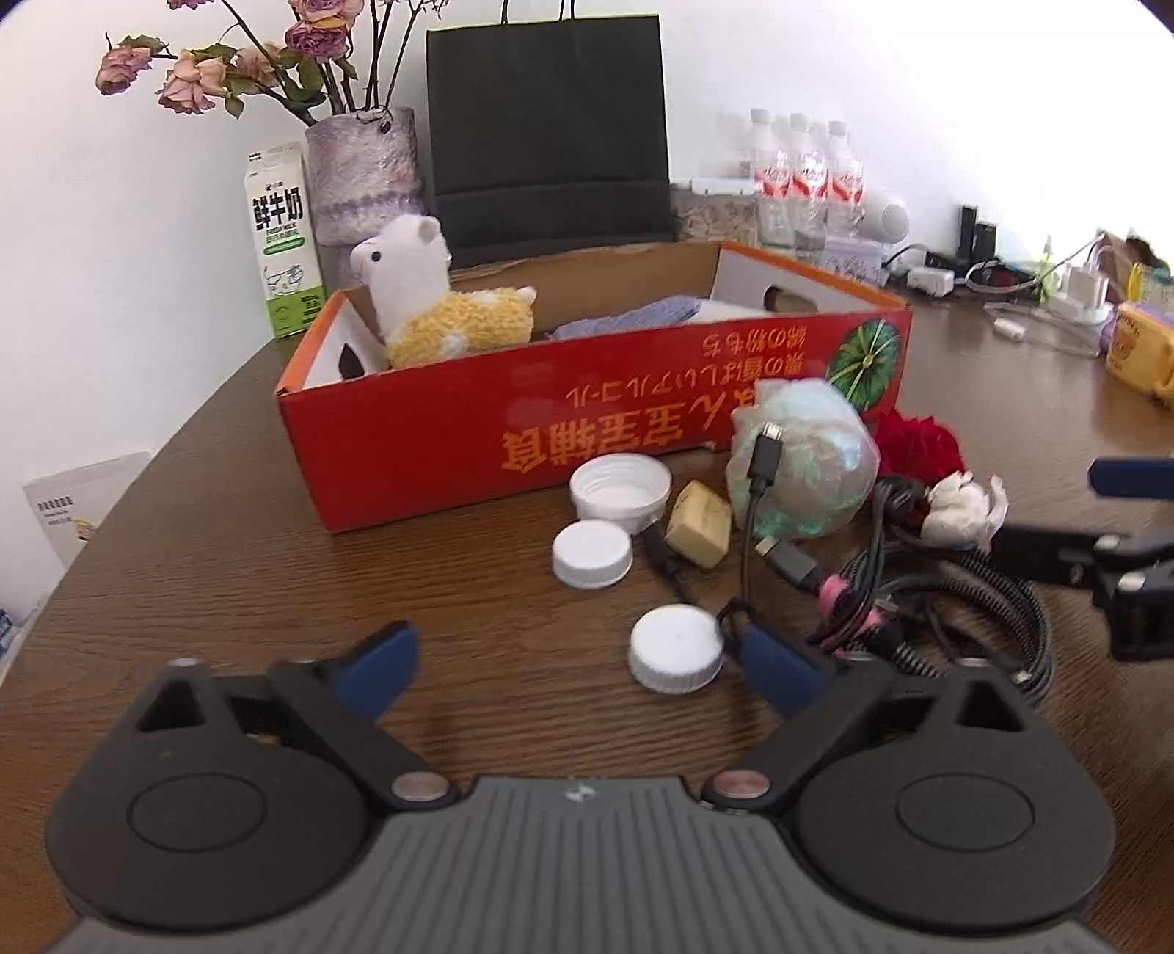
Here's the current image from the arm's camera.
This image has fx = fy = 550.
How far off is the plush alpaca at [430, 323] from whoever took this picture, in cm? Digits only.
33.3
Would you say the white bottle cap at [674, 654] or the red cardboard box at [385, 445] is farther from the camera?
red cardboard box
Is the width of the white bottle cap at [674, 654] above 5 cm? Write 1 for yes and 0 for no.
0
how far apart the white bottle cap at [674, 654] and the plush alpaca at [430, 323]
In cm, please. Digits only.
26.7
